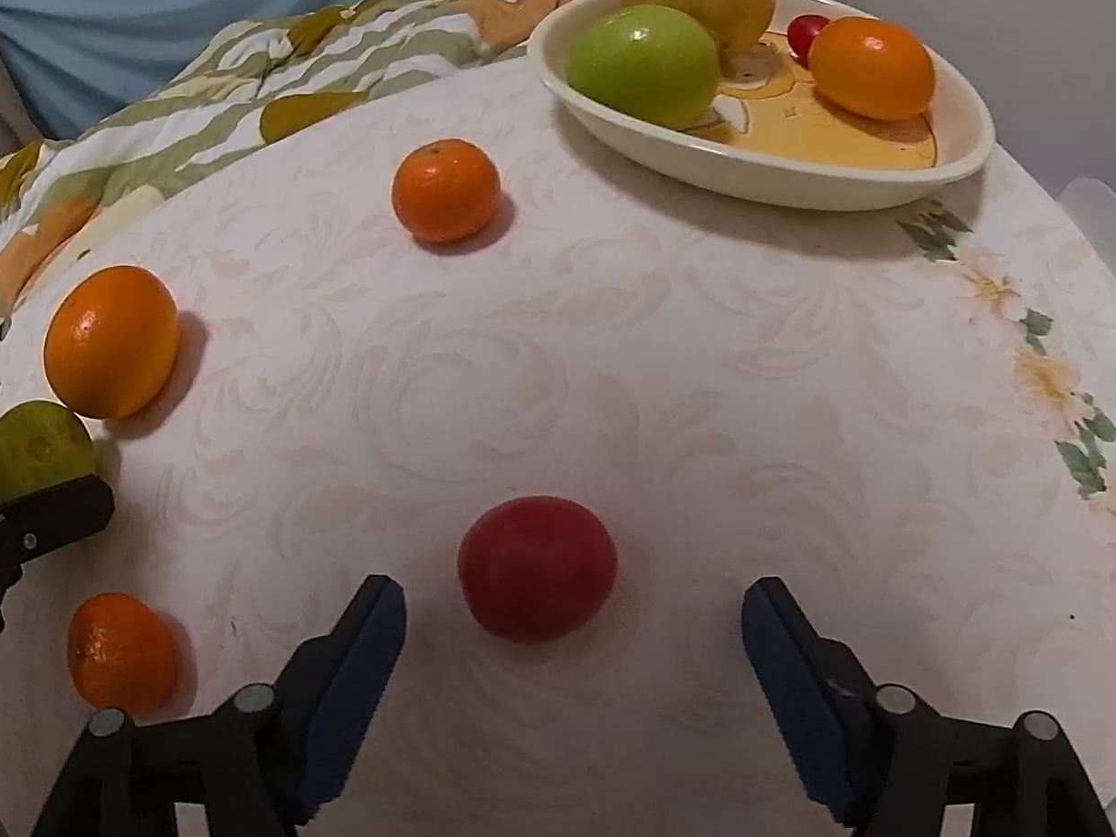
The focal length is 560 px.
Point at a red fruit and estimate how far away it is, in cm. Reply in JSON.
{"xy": [538, 568], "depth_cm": 10.6}
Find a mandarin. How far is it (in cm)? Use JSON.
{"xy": [445, 190], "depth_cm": 15.9}
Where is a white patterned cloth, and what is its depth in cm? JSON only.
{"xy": [661, 387], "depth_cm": 14.8}
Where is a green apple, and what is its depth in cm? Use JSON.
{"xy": [644, 63], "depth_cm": 15.4}
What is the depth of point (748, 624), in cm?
10.9
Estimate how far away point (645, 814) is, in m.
0.101
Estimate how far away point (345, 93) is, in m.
0.549
